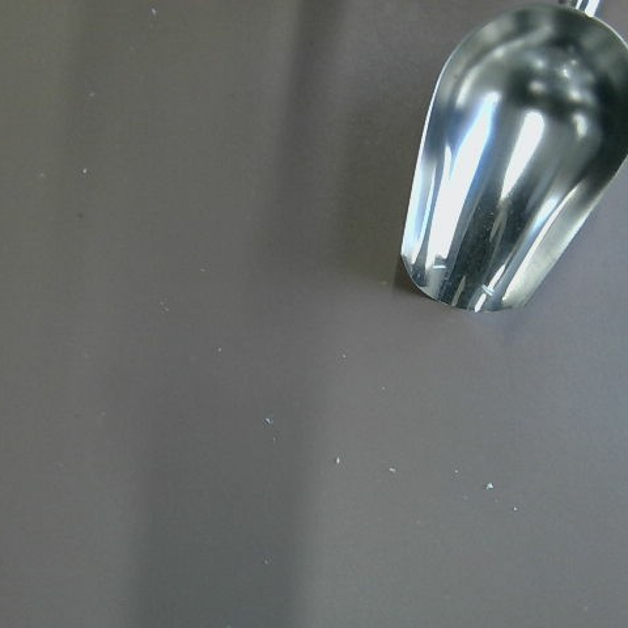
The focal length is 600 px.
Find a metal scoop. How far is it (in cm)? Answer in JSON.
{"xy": [521, 156], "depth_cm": 30.1}
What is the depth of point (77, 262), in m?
0.327
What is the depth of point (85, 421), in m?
0.325
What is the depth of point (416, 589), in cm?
31.8
